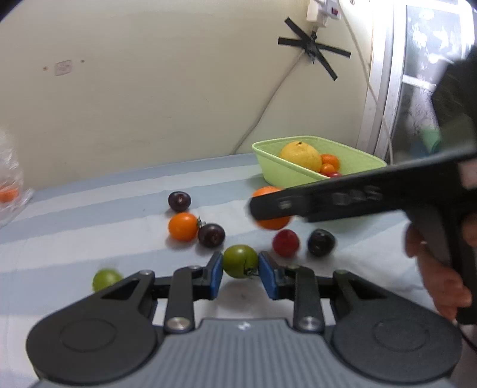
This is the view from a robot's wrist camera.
Which side of the black plum at (x=321, y=242) is the lime-green fruit at (x=105, y=278) not on, left or right?
(A) right (B) left
A
Which one, the lime-green fruit at (x=105, y=278) or the black plum at (x=321, y=242), is not the rightmost of the two?
(A) the lime-green fruit (B) the black plum
A
If the two objects were slid sideways until they lined up along the camera's line of sight, which would be blocked from view, the dull green tomato at (x=239, y=259) or the dark plum at (x=211, y=235)?
(A) the dark plum (B) the dull green tomato
A
